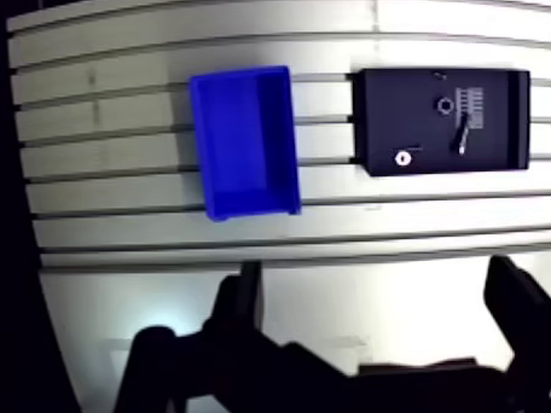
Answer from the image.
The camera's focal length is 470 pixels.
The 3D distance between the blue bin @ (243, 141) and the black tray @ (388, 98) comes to 178 millimeters.
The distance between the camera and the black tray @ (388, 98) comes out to 521 millimeters.
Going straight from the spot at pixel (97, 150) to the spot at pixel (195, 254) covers 183 millimeters.
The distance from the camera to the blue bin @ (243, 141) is 544 millimeters.
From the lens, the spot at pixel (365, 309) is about 595 millimeters away.
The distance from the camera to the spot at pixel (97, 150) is 552 millimeters.
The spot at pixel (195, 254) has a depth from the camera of 589 millimeters.
